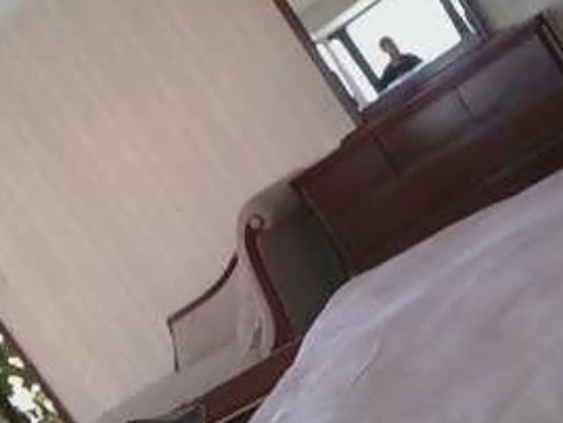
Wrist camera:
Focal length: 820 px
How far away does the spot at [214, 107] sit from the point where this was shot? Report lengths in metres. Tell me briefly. The depth of the spot at [214, 107] is 3.79 m.
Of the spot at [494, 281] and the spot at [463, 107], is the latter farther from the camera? yes
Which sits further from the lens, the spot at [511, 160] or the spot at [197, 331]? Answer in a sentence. Comparing the spot at [197, 331] with the spot at [511, 160], the object at greater depth is the spot at [197, 331].
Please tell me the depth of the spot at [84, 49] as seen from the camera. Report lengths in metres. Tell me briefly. The spot at [84, 49] is at a depth of 3.93 m.
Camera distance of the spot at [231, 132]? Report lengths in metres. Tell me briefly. The depth at the spot at [231, 132] is 3.79 m.
